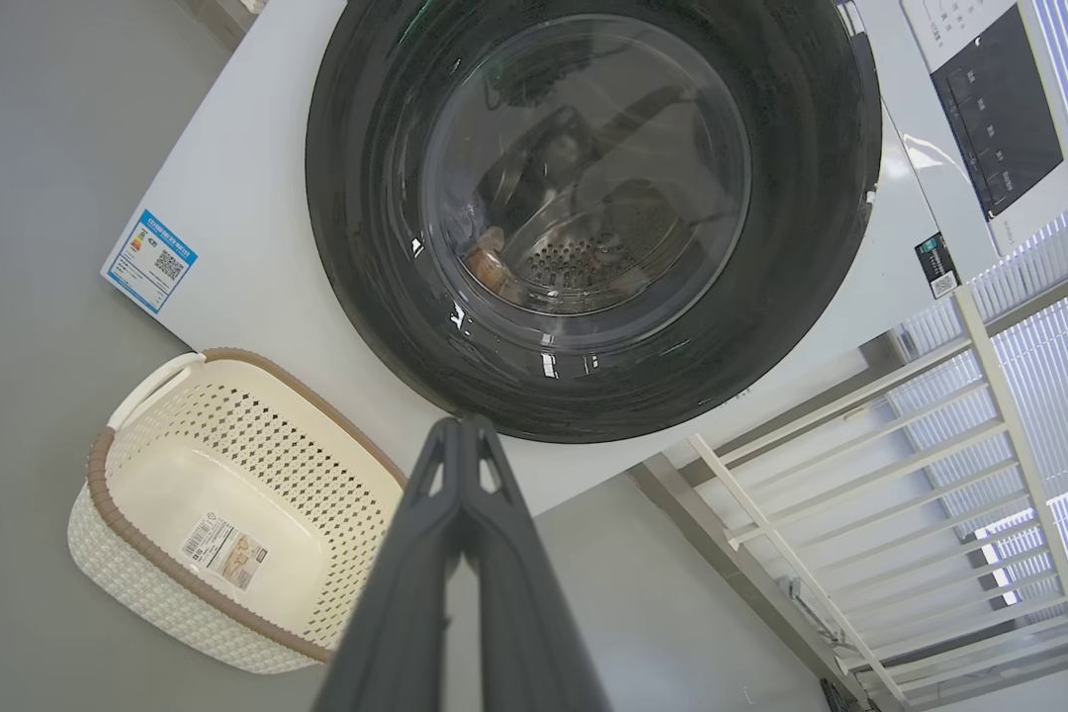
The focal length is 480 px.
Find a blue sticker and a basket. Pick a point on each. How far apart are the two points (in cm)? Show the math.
Blue sticker: at (153, 263), depth ≈ 48.2 cm
Basket: at (236, 500), depth ≈ 49.6 cm
Offset across the image ≈ 26.0 cm
Depth offset = 49.6 − 48.2 = 1.4 cm
Straight-line distance = √(offset across the image² + depth offset²) = √(26.0² + 1.4²) = 26.0 cm
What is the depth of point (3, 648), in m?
0.303
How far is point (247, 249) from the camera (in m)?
0.465
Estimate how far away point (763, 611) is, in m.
1.539
